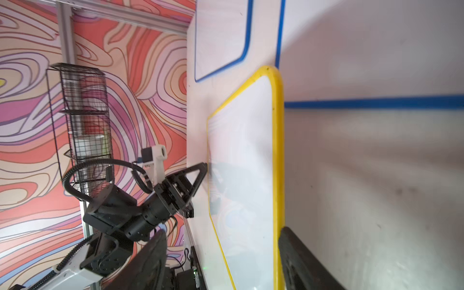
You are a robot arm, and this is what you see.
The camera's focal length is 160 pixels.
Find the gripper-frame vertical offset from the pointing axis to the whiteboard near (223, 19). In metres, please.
0.144 metres up.

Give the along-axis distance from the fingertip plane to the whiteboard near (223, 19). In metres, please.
Approx. 0.283 metres.

